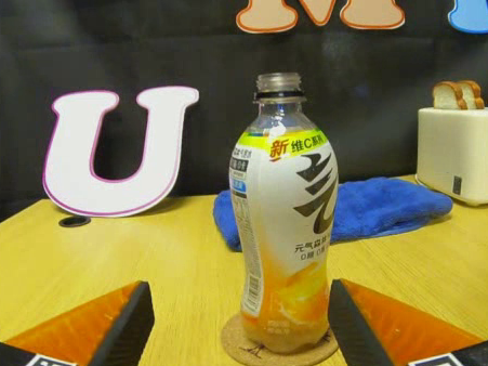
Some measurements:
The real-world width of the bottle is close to 2.0 inches.
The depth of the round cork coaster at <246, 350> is 7.8 inches.
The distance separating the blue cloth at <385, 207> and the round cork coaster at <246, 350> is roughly 11.5 inches.
